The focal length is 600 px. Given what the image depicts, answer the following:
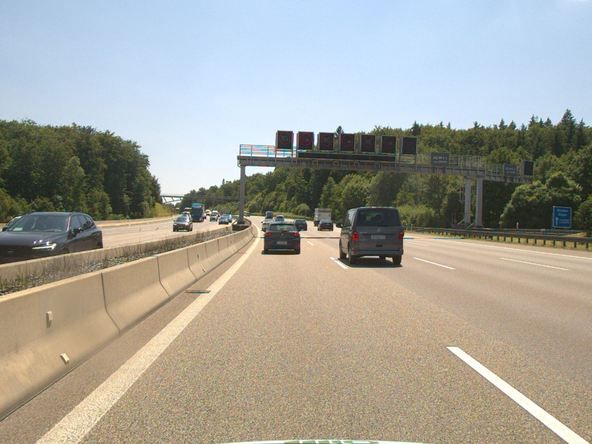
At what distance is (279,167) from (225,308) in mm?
44759

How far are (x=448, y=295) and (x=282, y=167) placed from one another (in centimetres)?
4311

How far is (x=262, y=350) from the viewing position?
23.0 feet

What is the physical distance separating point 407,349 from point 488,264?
1492cm

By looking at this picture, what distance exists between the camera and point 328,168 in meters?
54.9

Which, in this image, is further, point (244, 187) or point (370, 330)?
point (244, 187)

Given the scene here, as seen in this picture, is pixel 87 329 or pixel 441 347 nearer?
pixel 87 329

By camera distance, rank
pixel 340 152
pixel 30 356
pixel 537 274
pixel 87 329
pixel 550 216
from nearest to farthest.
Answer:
pixel 30 356
pixel 87 329
pixel 537 274
pixel 340 152
pixel 550 216

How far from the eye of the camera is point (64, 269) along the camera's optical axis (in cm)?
1000

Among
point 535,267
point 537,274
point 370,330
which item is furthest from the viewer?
point 535,267

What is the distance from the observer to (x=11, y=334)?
5.07 metres

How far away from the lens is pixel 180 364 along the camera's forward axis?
641cm

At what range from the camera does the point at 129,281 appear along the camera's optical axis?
9.04 meters

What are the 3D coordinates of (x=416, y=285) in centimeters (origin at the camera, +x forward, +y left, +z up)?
(1440, -292, -145)

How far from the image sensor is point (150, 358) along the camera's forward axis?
6.67 m

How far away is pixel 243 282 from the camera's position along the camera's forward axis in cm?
1465

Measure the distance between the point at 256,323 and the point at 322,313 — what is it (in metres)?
1.53

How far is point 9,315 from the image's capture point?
16.7ft

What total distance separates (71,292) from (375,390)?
11.4 ft

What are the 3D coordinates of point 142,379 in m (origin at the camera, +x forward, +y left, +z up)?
(5.74, 1.47, -1.44)

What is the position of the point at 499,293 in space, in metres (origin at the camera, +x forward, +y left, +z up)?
(12.70, -4.33, -1.46)

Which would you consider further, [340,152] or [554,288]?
[340,152]

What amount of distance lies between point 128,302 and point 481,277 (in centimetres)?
1072
